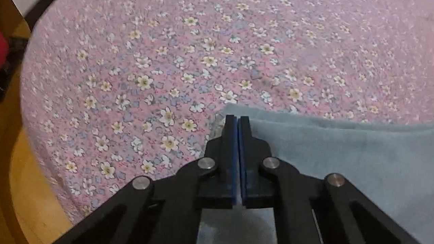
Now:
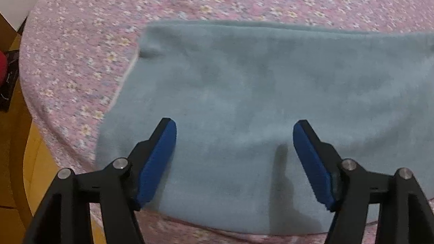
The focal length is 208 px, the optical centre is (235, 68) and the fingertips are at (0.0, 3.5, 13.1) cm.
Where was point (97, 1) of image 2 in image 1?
[139, 42]
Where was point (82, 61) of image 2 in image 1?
[122, 138]
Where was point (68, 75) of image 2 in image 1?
[100, 152]
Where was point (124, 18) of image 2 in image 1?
[186, 87]
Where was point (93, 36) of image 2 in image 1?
[138, 105]
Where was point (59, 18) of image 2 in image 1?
[80, 52]
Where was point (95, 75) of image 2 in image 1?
[145, 165]
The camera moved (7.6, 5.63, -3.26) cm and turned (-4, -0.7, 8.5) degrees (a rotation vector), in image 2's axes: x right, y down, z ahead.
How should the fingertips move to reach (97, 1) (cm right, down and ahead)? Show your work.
Same point in image 1: (139, 42)
Lens distortion: too large to triangulate
Estimated depth ≈ 19.1 cm
Right of the camera ≈ -15.7 cm
Down from the camera ≈ -7.8 cm
Offset = (right, down, depth) - fingertips = (-15.7, -7.8, 19.1) - (0.0, 3.5, 13.1) = (-15.7, -11.3, 6.0) cm
Is that point where the fingertips would close? no
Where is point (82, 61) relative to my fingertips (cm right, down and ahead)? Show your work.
Same point in image 1: (122, 138)
Lens distortion: too large to triangulate
Estimated depth ≈ 15.8 cm
Right of the camera ≈ -14.5 cm
Down from the camera ≈ -0.7 cm
Offset = (right, down, depth) - fingertips = (-14.5, -0.7, 15.8) - (0.0, 3.5, 13.1) = (-14.5, -4.2, 2.7) cm
Is that point where the fingertips would close? no
